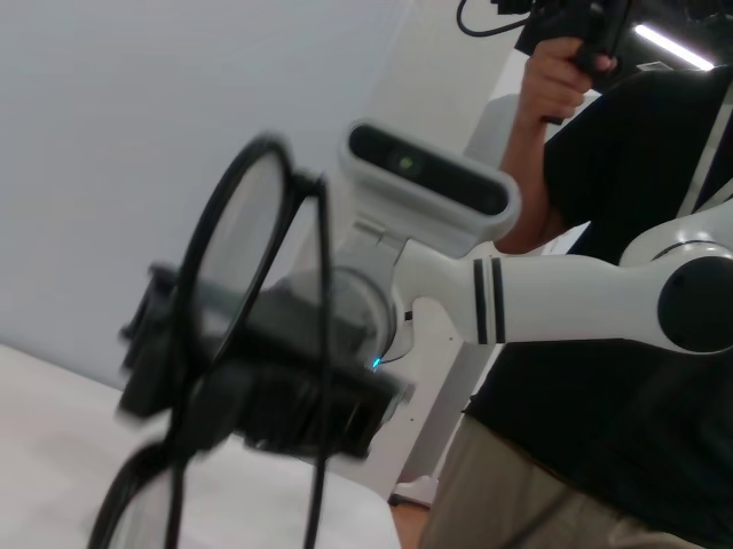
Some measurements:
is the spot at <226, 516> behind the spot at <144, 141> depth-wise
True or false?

false

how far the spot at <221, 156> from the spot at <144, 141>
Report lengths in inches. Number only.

2.8

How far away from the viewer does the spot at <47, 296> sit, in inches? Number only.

26.5

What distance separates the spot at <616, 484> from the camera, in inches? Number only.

25.7

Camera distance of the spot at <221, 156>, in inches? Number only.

26.2

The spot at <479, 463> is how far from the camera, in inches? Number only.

29.0

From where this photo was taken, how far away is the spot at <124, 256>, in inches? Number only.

26.5

